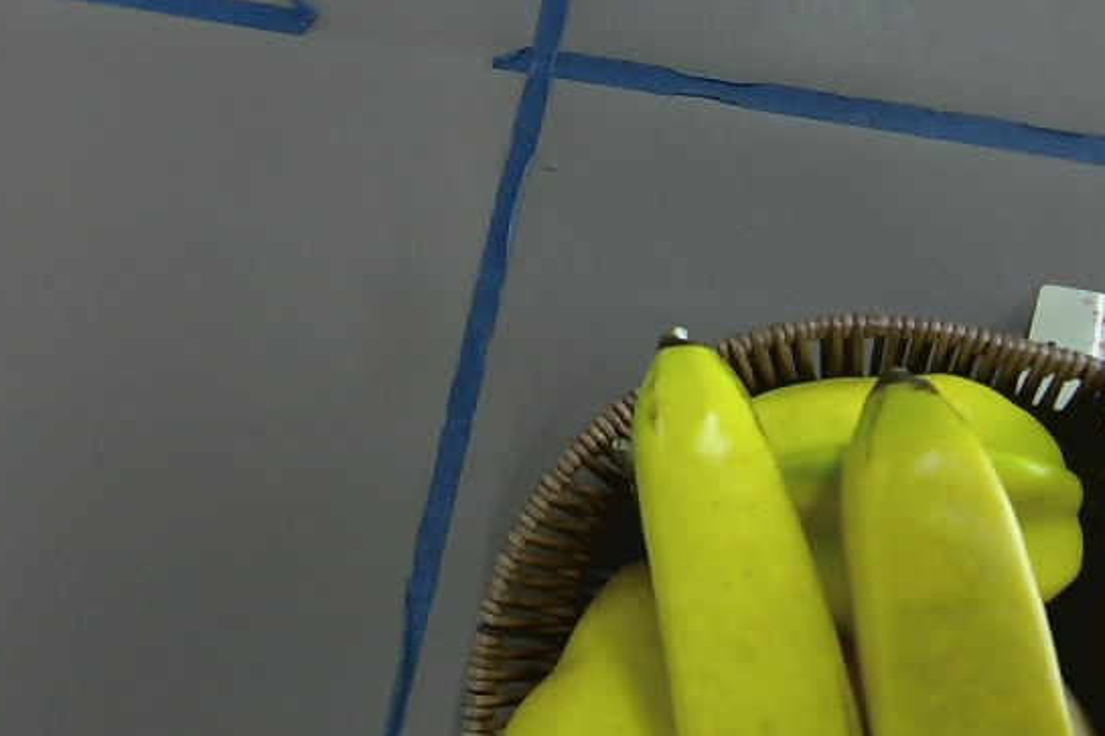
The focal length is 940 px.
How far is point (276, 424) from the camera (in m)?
0.330
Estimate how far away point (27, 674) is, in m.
0.331
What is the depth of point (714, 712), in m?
0.193
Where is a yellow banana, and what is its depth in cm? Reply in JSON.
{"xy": [964, 690], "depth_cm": 18.4}
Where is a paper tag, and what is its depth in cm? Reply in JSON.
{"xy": [1089, 321], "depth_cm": 29.0}
